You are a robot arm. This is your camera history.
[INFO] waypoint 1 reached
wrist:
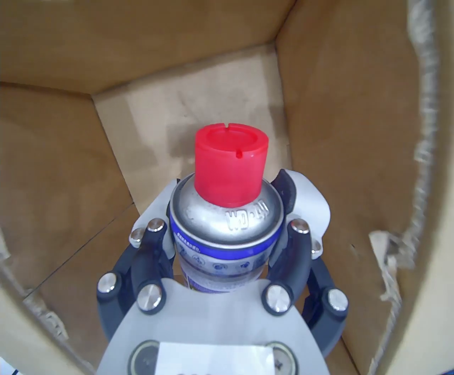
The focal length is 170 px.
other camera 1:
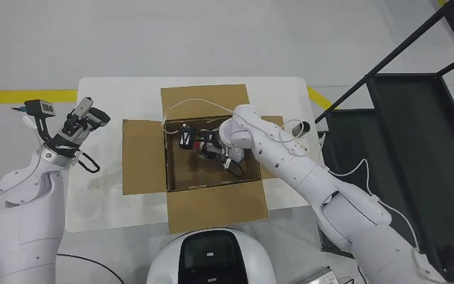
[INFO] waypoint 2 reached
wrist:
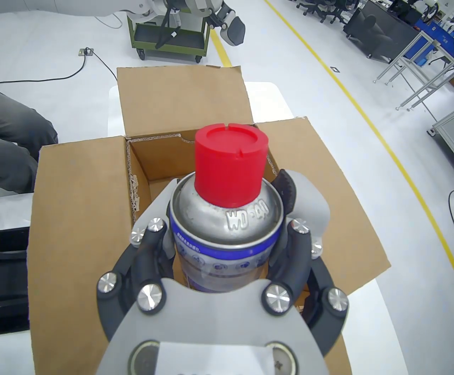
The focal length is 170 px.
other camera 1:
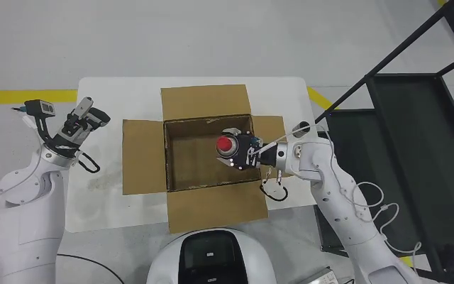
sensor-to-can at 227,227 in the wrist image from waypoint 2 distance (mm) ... 79
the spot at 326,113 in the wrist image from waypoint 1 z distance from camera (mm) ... 113
